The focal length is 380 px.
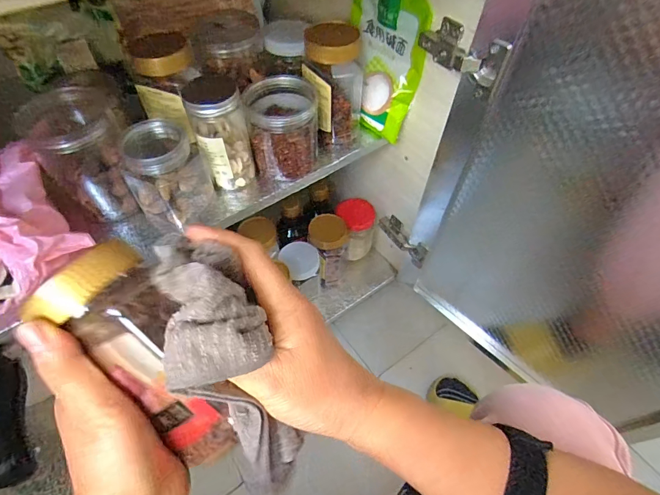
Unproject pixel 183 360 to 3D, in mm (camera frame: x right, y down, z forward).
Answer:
(-67, 51, 175)

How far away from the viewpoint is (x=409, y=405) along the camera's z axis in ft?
0.733

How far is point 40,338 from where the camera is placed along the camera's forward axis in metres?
0.188

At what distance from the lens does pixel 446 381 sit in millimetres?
747

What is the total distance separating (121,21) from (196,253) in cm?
49.3

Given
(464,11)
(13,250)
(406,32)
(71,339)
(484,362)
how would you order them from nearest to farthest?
(71,339) < (13,250) < (464,11) < (406,32) < (484,362)

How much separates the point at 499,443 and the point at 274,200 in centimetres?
35.0

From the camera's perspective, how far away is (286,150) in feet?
1.505

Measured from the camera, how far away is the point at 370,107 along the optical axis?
51.9 centimetres

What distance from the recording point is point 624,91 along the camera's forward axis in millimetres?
504

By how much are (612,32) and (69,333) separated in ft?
2.252

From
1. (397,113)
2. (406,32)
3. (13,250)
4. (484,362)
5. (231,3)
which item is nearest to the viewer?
(13,250)

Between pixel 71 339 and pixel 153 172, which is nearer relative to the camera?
pixel 71 339

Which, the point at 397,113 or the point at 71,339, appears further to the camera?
the point at 397,113

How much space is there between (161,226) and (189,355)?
31.2 centimetres

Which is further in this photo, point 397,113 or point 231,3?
point 231,3

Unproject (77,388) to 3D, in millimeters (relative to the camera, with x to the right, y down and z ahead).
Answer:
(-127, 71, 193)

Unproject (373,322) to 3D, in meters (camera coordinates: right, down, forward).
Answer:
(0.094, 0.164, 0.839)

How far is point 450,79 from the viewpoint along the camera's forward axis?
0.433 metres

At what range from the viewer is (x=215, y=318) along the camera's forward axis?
18.6cm

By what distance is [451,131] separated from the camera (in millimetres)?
476

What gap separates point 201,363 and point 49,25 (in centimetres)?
53.4

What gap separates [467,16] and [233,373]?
40.0 cm
